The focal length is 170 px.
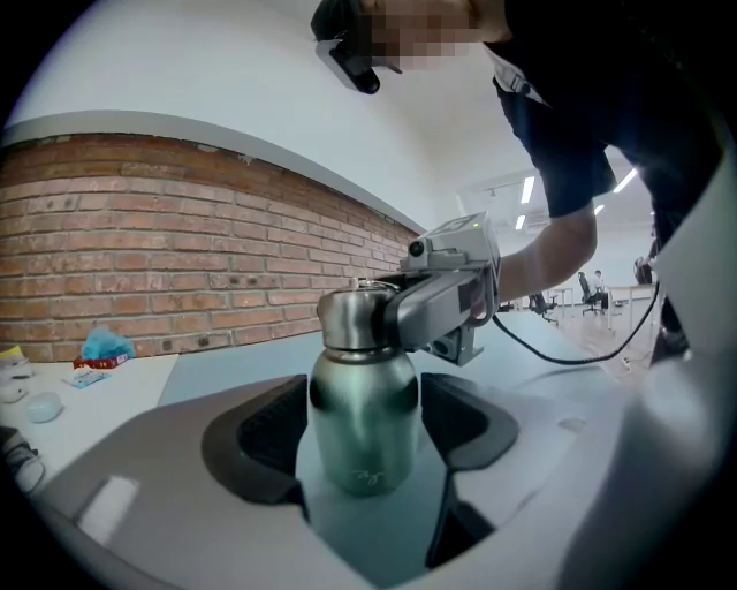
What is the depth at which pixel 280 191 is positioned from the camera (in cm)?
55.0

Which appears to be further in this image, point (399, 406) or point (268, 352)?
point (268, 352)

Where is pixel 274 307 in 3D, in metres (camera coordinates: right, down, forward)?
(-0.318, 0.034, 0.538)

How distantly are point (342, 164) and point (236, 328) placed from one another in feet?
2.42

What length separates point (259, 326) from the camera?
0.49 meters

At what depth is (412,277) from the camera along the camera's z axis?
167 millimetres

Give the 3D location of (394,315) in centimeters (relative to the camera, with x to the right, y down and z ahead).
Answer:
(1.1, 0.8, 7.7)

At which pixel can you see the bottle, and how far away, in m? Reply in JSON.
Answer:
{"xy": [363, 414], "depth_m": 0.070}

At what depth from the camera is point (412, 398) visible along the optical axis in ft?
0.27

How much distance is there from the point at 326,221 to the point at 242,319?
51.5 cm

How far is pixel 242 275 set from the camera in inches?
18.09

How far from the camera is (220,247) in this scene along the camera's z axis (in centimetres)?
40.8

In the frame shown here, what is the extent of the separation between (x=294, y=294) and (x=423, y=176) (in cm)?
154.2

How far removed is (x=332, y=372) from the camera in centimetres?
7.7

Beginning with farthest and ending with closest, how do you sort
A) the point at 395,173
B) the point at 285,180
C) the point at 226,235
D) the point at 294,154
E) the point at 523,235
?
the point at 523,235
the point at 395,173
the point at 285,180
the point at 294,154
the point at 226,235

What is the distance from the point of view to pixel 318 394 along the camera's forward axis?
0.08 m

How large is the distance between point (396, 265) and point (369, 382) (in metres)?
1.12

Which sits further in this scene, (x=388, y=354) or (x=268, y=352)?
(x=268, y=352)
